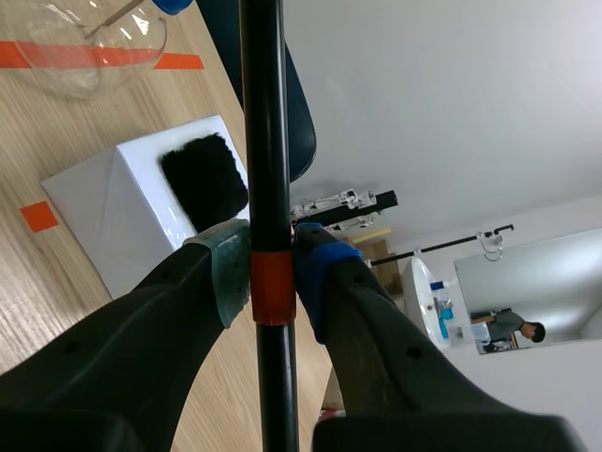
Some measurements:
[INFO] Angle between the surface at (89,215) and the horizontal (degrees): 89
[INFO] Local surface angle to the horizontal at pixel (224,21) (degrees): 58
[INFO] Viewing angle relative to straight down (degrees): 68
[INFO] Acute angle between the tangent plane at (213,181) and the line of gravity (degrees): 85
